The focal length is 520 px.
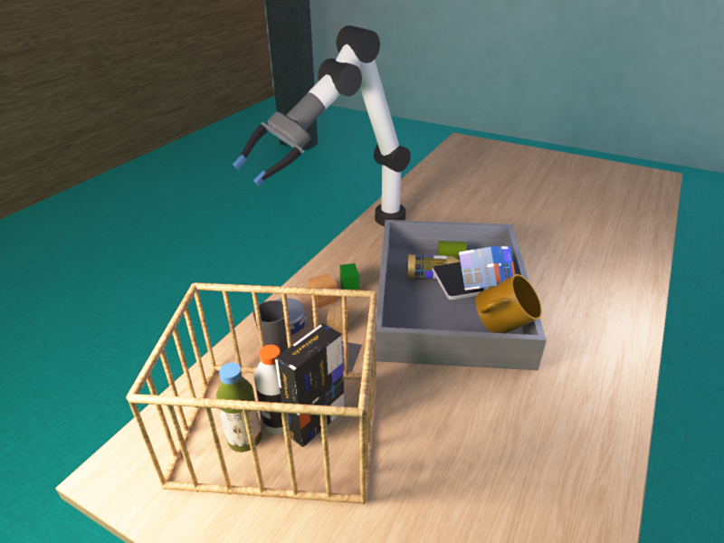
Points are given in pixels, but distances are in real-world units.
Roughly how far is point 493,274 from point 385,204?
0.480 meters

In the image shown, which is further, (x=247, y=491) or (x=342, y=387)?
(x=342, y=387)

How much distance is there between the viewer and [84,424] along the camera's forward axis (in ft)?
6.380

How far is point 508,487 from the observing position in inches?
30.09

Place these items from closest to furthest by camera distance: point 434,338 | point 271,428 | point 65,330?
point 271,428
point 434,338
point 65,330

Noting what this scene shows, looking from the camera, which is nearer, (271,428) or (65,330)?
(271,428)

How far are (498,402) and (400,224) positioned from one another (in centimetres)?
50.7

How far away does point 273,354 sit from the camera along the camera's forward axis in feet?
2.541

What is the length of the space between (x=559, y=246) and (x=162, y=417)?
38.81 inches

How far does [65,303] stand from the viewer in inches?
99.80

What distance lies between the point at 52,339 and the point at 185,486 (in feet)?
6.322

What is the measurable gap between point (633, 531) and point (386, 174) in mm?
897

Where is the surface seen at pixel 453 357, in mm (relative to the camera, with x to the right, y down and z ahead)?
(167, 156, 952)

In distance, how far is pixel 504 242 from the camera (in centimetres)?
125.1

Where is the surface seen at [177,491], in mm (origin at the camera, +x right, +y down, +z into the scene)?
(-268, 321, 762)

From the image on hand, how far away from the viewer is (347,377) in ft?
3.058

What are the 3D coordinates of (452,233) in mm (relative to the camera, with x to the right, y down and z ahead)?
(217, -92, 1249)

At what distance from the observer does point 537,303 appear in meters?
0.964

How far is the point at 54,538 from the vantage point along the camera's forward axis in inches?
62.85

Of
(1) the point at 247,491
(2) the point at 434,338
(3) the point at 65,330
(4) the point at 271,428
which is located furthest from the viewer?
(3) the point at 65,330

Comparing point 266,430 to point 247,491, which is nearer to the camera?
point 247,491

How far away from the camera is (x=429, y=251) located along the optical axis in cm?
127.5

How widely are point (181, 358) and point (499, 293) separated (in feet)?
1.786
